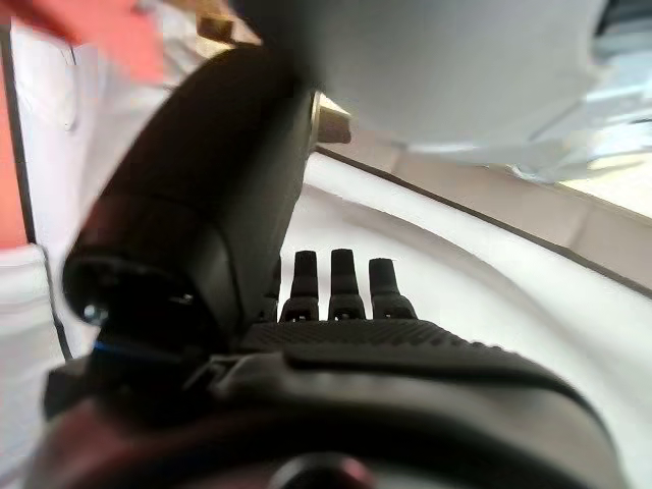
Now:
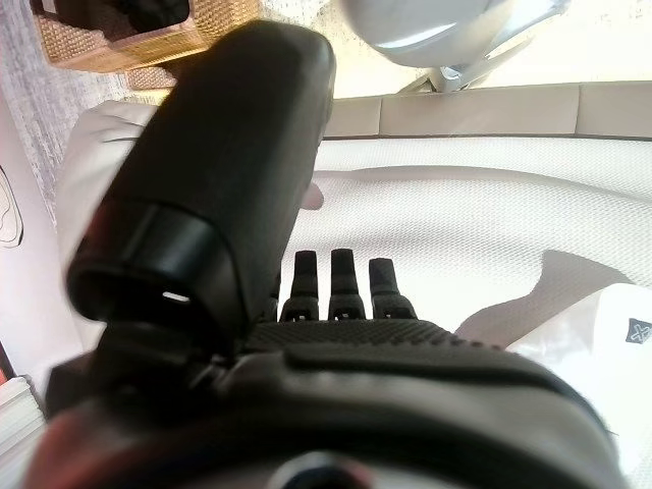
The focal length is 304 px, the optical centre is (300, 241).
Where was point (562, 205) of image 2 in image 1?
[496, 317]
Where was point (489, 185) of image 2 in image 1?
[444, 273]
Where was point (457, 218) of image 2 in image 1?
[404, 291]
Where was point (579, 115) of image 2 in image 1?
[579, 232]
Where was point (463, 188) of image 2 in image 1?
[420, 266]
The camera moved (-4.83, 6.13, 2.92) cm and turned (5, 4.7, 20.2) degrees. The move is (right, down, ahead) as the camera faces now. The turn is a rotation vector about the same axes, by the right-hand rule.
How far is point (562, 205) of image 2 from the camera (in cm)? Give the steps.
Match in image 1: (496, 317)
Lens distortion: small
Without the rotation = (496, 317) rotated by (-5, -4.7, -20.2) degrees = (483, 274)
Shift in x = 483 − 562 = -79 px
Pixels from centre = 483 − 300 = 183 px
Depth = (focal length × move right − pixels from centre × move ahead) / shift = (304 × (-4.83) − 183 × 2.92) / (-79) = (-1468.32 − 534.36) / (-79) = -2002.68 / (-79) = 25.4 cm
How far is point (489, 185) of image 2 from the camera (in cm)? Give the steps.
Match in image 1: (444, 273)
Lens distortion: small
Without the rotation = (444, 273) rotated by (-5, -4.7, -20.2) degrees = (422, 252)
Shift in x = 422 − 489 = -67 px
Pixels from centre = 422 − 300 = 122 px
Depth = (focal length × move right − pixels from centre × move ahead) / shift = (304 × (-4.83) − 122 × 2.92) / (-67) = (-1468.32 − 356.24) / (-67) = -1824.56 / (-67) = 27.2 cm
